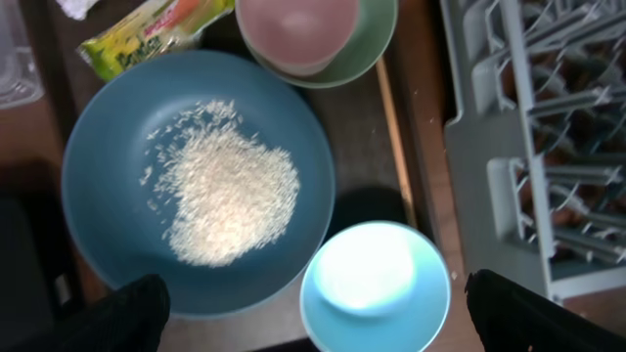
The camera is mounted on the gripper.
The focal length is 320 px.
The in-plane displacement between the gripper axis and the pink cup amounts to 1.2 cm to the left and 6.7 cm up.
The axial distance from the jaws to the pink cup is 15.3 cm.
